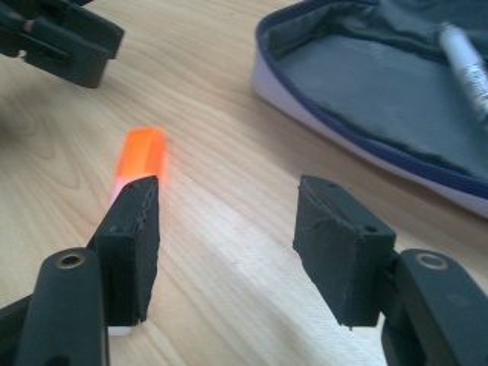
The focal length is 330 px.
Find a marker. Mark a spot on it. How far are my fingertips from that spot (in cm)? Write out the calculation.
Where the fingertips would meet: pixel (226, 208), depth ~ 11.2 cm
Marker: pixel (141, 160), depth ~ 18.8 cm
Forward = object depth - fingertip depth = 18.8 - 11.2 = 7.6 cm
Right of the fingertips ~ -4.2 cm
Down from the fingertips ~ -2.1 cm
Straight-line distance = sqrt(forward**2 + right**2 + down**2) = sqrt(7.6**2 + (-4.2)**2 + (-2.1)**2) = 8.9 cm
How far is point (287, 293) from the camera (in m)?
0.142
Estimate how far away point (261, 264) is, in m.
0.153
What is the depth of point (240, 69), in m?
0.253
